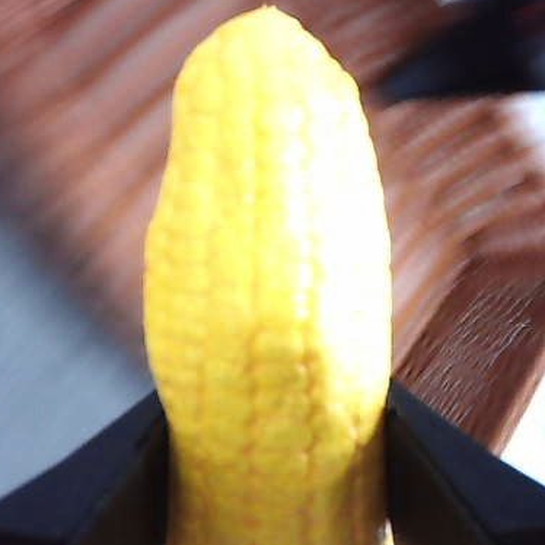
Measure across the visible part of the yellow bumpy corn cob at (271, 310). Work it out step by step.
Real size ≈ 3.8 cm
Edges: (146, 312), (389, 309)
Size in pixels = √((389 − 146)² + (312 − 309)²) = 243 px
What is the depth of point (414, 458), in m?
0.090
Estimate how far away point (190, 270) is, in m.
0.095
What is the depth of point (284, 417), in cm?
9.2
